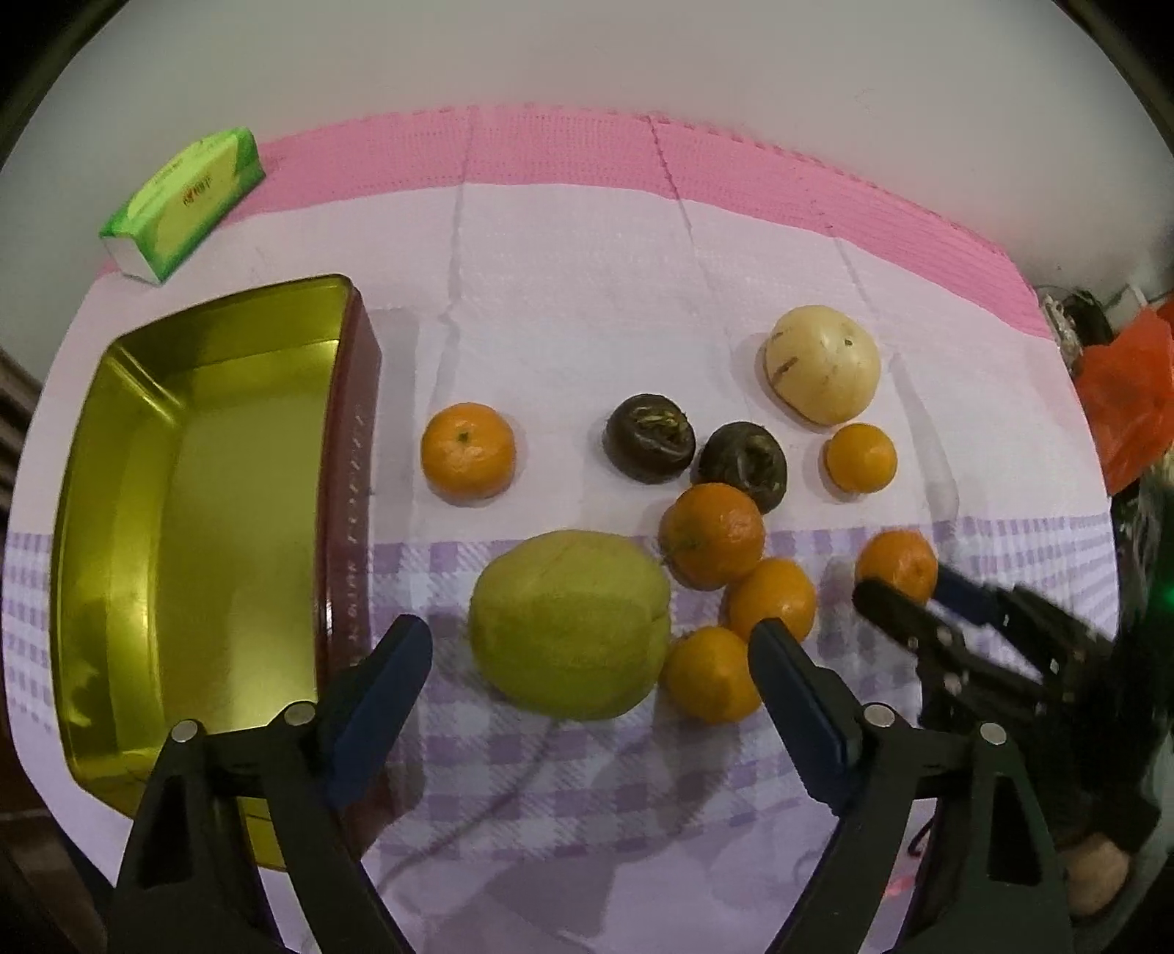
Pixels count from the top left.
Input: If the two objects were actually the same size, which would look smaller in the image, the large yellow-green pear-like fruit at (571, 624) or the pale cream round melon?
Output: the pale cream round melon
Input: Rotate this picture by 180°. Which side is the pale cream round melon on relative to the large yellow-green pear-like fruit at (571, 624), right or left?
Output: left
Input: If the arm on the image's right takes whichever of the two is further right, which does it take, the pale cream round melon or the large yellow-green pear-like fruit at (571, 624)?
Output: the pale cream round melon
